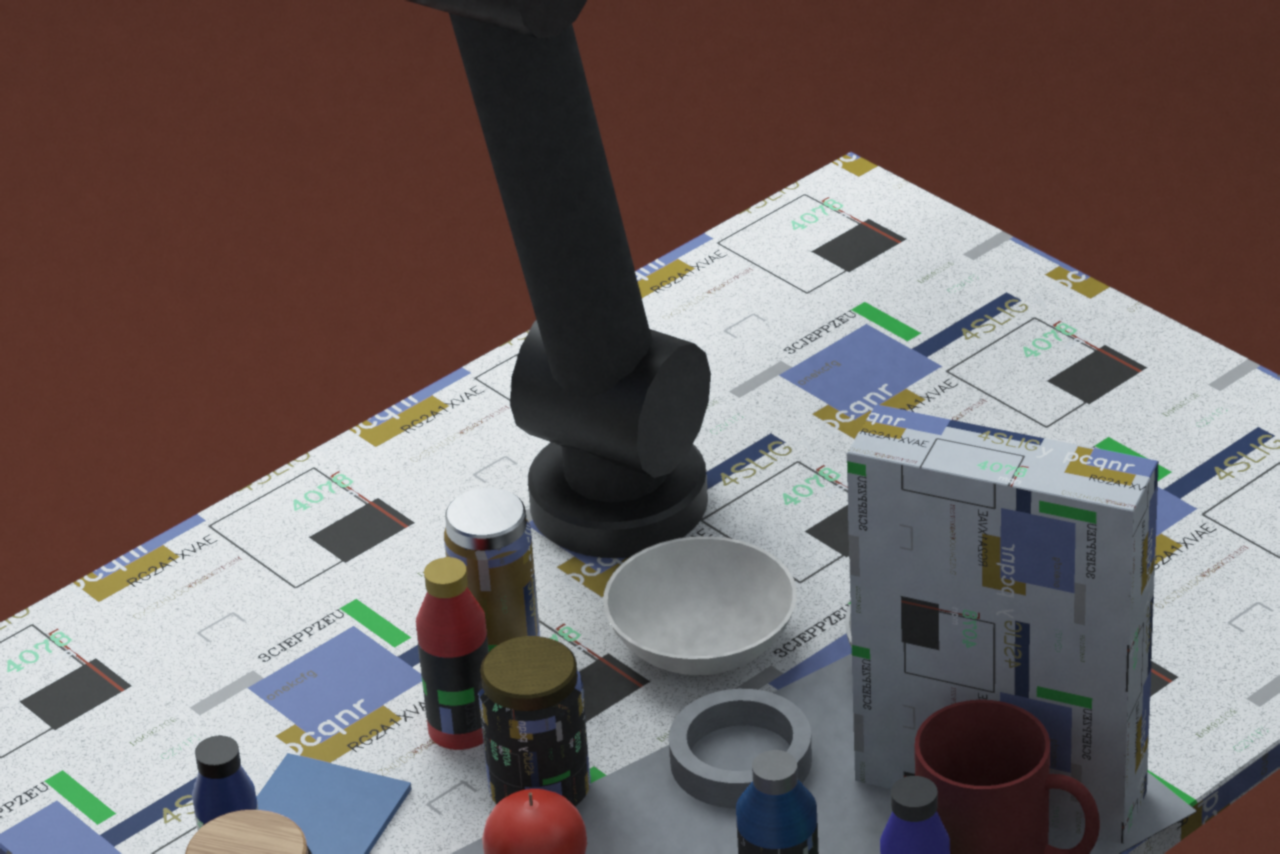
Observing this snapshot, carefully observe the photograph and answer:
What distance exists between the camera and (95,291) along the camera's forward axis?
491.5cm

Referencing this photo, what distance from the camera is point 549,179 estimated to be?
104.32 inches

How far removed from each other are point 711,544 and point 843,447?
0.202m

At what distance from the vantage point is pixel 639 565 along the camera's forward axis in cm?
281.5

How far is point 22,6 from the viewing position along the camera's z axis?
5526 millimetres

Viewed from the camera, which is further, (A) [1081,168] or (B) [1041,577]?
(A) [1081,168]

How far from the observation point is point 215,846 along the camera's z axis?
8.048 feet

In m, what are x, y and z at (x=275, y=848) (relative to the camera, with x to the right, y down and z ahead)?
(-0.237, 0.274, 2.448)

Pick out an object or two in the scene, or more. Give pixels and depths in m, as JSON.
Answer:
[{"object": "tile", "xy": [333, 803], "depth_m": 2.667}, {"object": "bottle", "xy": [776, 809], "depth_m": 2.496}]

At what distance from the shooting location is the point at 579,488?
2891 millimetres

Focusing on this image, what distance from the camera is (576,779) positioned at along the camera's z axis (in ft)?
8.657

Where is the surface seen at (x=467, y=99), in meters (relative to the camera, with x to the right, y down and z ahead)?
(-0.240, -0.456, 5.250)

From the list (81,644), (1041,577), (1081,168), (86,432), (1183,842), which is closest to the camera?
(1041,577)

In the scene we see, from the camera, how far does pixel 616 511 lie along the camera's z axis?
2.874 metres

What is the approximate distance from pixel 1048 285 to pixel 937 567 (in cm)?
67.9

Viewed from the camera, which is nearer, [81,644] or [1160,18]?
[81,644]

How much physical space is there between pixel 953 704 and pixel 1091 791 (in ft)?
0.386

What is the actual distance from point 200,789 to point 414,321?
90.84 inches
